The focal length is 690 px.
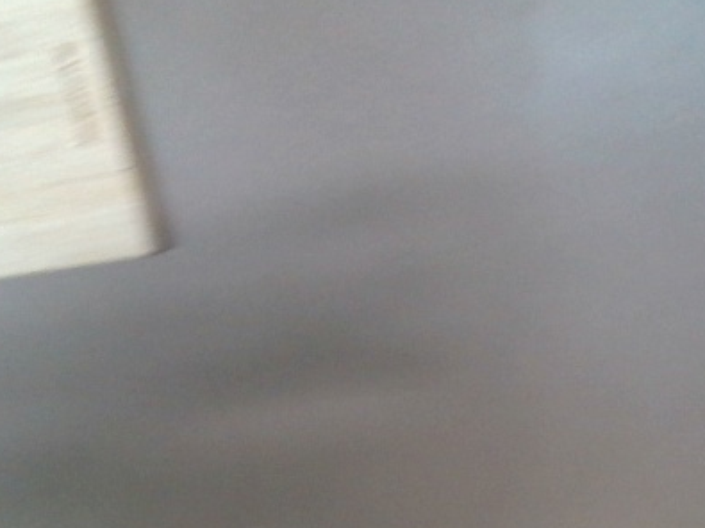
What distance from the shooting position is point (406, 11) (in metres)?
0.47

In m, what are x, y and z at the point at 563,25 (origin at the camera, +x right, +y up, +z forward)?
(0.138, 0.155, 0.453)

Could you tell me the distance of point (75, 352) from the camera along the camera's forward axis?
23.18 inches

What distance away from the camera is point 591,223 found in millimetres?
475

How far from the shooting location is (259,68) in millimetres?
504

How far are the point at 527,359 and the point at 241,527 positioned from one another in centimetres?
29.1

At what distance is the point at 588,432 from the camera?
508 mm

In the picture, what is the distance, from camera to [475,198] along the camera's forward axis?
1.608ft

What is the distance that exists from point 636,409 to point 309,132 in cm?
31.5

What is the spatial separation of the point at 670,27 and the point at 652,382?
9.63 inches

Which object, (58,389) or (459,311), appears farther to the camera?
(58,389)

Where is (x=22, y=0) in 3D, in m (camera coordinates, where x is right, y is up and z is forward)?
(-0.227, 0.181, 0.512)

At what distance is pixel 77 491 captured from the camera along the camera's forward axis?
623mm

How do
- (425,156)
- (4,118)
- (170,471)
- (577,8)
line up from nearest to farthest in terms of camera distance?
(577,8)
(425,156)
(4,118)
(170,471)

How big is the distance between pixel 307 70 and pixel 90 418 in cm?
34.6

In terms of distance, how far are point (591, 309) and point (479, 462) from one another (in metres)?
0.15

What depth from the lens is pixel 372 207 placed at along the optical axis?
20.01 inches

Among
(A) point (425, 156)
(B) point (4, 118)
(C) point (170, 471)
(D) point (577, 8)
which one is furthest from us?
(C) point (170, 471)

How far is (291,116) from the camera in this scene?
19.94 inches

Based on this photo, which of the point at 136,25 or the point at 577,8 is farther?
the point at 136,25

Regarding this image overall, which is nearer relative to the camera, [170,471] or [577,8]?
[577,8]

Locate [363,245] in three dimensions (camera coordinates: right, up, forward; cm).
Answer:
(0.9, 1.3, 51.6)

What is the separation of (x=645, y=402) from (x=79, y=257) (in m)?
0.44
